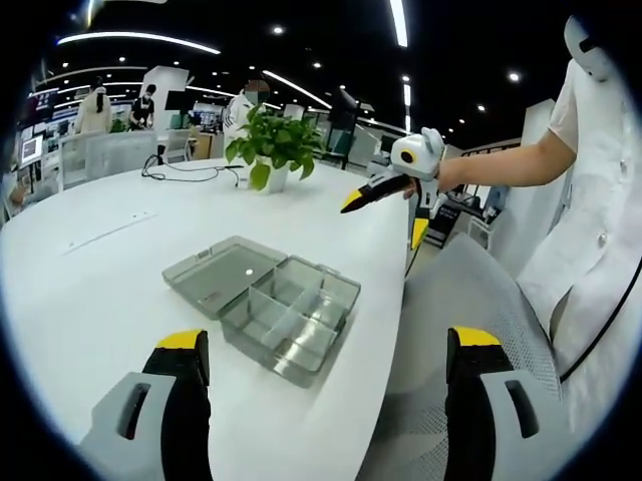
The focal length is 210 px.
Tell me how far into the scene the spot at (473, 286) sits, measured from the camera.
The camera depth at the spot at (473, 286) is 24.7 cm.

From where the camera is, is the spot at (401, 69) the more distant one compared to the spot at (424, 366)?
Yes.

Going by depth from the camera, is the spot at (152, 219) the nearer one relative to the spot at (158, 275)?
No.

Between the spot at (403, 91) and the spot at (152, 219), how far is it?
In the real scene, the spot at (152, 219) and the spot at (403, 91) are separated by 491.6 cm, point to point.

How much distance separates the camera from the spot at (256, 218)?
The camera depth at the spot at (256, 218) is 50.9 cm.

How far from the camera would you say the spot at (403, 91) is?
The camera is separated from the spot at (403, 91) by 352.4 cm.

